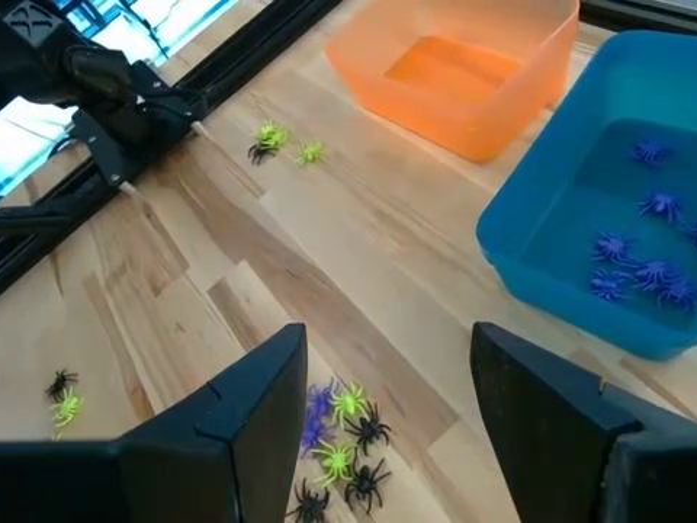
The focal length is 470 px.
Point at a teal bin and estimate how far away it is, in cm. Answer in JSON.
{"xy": [677, 124], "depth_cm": 33.0}
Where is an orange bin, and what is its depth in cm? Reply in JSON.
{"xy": [450, 64], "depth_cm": 45.5}
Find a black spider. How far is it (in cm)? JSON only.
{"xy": [363, 484], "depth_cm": 29.3}
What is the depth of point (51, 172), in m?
0.639
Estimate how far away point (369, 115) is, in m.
0.460
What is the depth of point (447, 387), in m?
0.304
